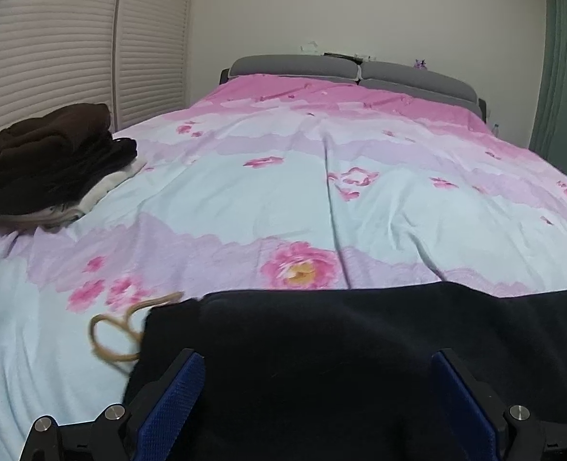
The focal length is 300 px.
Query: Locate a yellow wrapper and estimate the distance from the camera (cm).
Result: Can't see any yellow wrapper
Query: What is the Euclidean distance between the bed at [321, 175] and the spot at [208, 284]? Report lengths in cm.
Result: 26 cm
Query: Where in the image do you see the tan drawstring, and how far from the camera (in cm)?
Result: [115, 338], 18 cm
